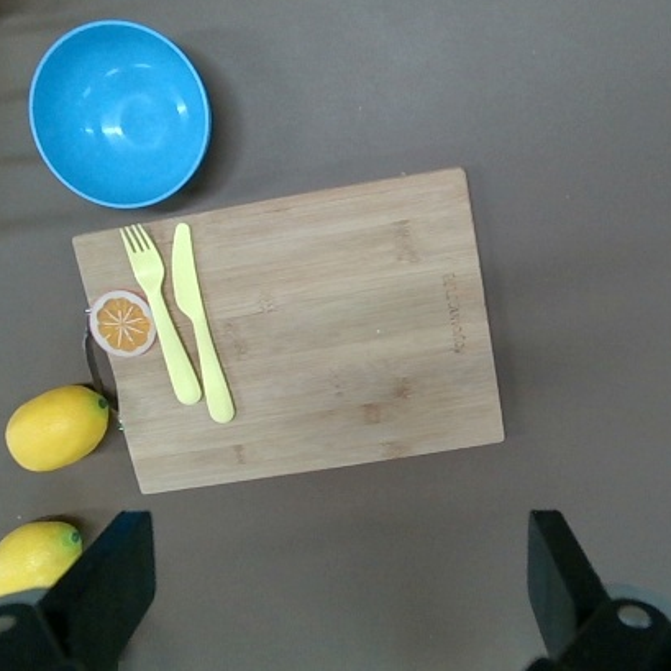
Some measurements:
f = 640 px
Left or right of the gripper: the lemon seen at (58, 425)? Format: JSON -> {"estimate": "left"}
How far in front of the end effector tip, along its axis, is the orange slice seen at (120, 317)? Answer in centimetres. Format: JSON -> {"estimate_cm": 37.1}
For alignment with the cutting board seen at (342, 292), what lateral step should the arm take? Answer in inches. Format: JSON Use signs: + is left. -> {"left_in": 0.9}
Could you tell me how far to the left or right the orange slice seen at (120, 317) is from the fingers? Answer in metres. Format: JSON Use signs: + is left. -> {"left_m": 0.211}
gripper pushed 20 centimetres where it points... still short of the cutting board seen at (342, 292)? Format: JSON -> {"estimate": true}
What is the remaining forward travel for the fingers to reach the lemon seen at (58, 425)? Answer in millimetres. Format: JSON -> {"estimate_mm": 348}
